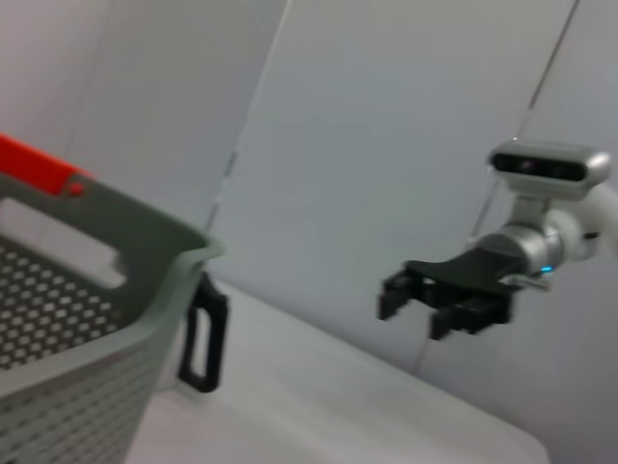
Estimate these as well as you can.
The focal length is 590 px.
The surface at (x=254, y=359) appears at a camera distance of seventy-one centimetres.
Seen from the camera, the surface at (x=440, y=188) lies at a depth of eighty-nine centimetres.
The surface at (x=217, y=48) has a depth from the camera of seventy-eight centimetres.
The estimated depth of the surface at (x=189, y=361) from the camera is fifty-five centimetres.
